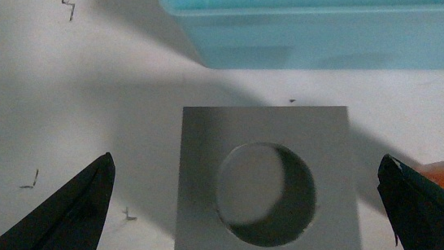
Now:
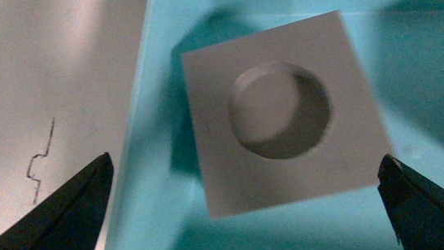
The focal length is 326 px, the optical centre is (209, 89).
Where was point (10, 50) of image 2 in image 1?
out of view
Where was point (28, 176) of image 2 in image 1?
[62, 2]
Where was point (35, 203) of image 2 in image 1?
[71, 19]
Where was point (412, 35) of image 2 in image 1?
out of view
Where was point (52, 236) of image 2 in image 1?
on the gripper
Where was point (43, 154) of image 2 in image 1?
out of view
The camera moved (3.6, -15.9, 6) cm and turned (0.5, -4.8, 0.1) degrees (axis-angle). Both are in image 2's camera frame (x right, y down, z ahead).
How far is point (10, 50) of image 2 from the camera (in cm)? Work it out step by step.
In image 1: out of view, so can't triangulate
Depth by eye ≈ 33.1 cm
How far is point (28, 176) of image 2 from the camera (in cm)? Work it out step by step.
In image 1: (62, 2)
Lens distortion: small
Corrected for the turn = (62, 2) rotated by (-0.5, 4.8, -0.1) degrees = (94, 8)
Parallax in y = 8 − 176 = -168 px
Pixels from centre = 8 − 89 = -81 px
Depth = (focal length × move down − pixels from centre × move ahead) / parallax = (326 × (-15.9) − (-81) × 6) / (-168) = (-5183.4 − (-486)) / (-168) = -4697.4 / (-168) = 28.0 cm
